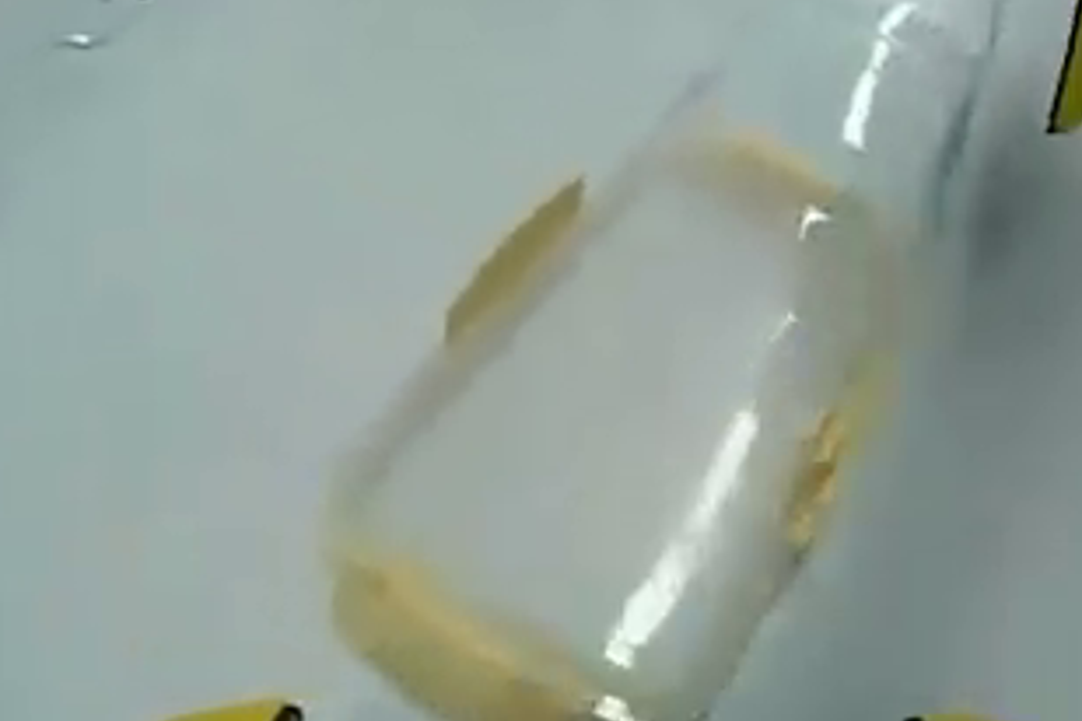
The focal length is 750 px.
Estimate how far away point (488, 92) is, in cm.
28.7
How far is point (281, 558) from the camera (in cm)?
17.7
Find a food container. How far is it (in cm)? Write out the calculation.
Position in the image: (576, 516)
Edges: (500, 247), (842, 478)
Apparent span = sqrt((842 - 500)^2 + (478 - 247)^2) = 413 px
Actual span ≈ 11.2 cm
Depth = focal length * actual span / apparent span = 750 * 11.2 / 413 = 20.3 cm
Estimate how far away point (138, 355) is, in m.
0.21
